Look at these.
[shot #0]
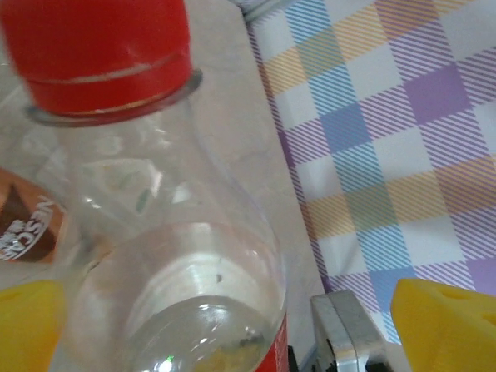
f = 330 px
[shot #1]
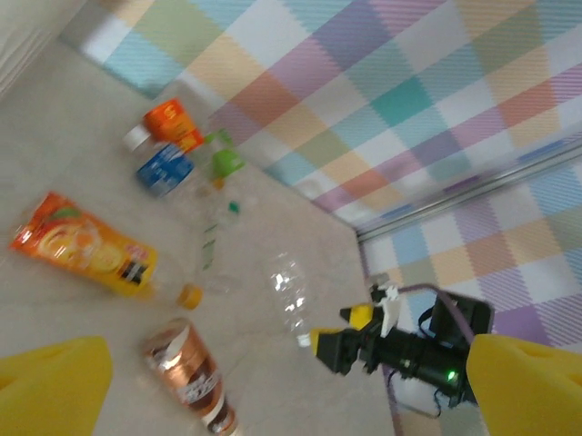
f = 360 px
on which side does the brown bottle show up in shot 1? left
